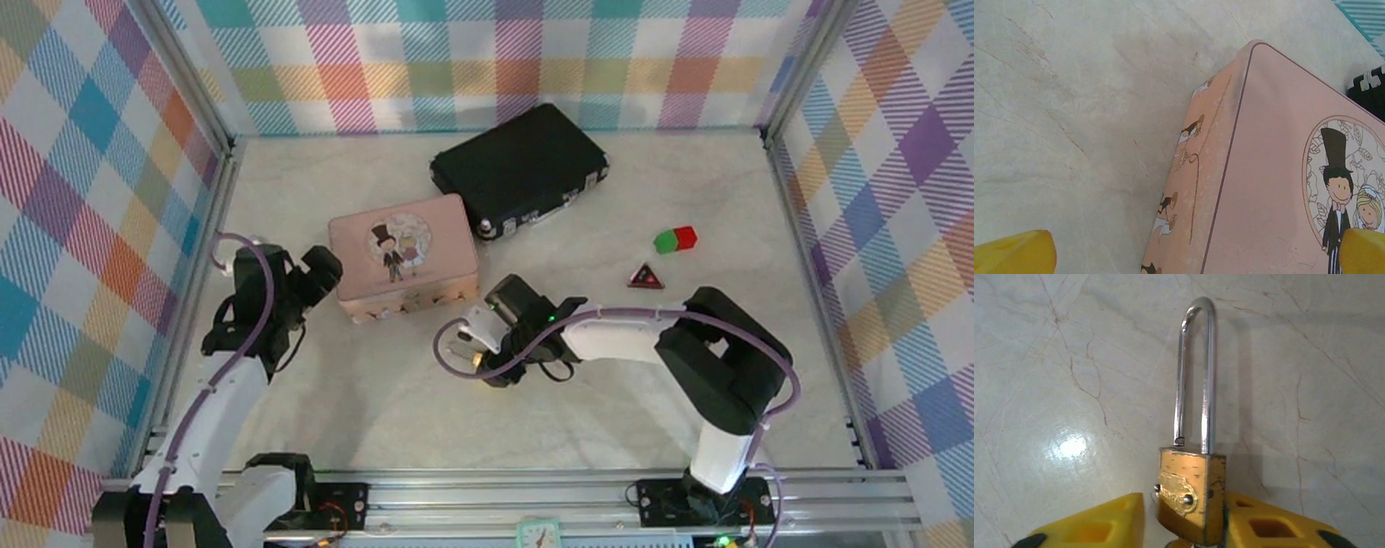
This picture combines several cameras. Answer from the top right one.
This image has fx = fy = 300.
The forward distance from the fingertips along the tool axis to the box at <1298, 201> is 3 inches.
